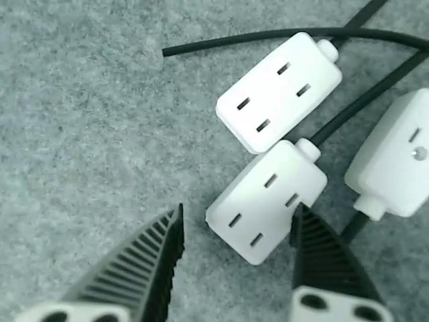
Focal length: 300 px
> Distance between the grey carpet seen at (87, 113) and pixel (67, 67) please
2.2 cm
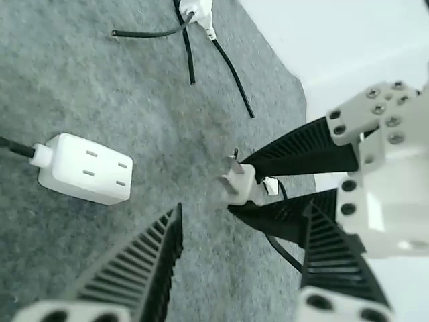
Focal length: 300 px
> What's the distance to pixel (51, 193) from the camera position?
16.5 cm
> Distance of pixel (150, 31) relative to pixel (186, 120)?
8.3 cm
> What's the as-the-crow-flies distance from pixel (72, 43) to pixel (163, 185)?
11.5 cm
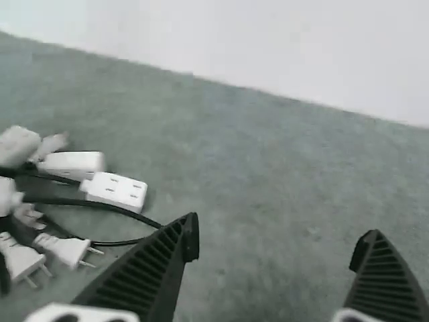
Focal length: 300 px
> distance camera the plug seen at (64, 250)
24.9 cm
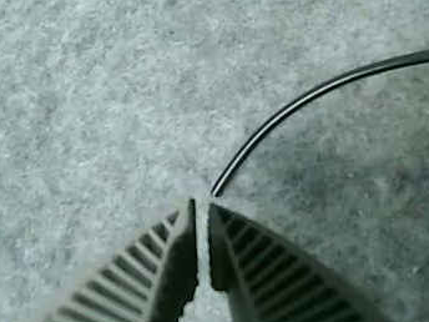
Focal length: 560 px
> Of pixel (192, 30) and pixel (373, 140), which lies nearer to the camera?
pixel (373, 140)
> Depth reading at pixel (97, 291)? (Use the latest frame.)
10.0 cm
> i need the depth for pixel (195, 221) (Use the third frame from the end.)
25.5 cm
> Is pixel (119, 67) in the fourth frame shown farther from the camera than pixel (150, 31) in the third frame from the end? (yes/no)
no
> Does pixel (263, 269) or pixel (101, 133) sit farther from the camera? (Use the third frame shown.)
pixel (101, 133)
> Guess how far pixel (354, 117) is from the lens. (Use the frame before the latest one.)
46.5 cm
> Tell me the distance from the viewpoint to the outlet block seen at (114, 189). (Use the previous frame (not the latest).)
29.2 cm
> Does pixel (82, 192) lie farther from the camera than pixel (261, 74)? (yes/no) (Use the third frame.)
no
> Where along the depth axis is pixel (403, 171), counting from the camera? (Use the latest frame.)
14.9 cm
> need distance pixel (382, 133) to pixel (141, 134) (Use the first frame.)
10.1 cm
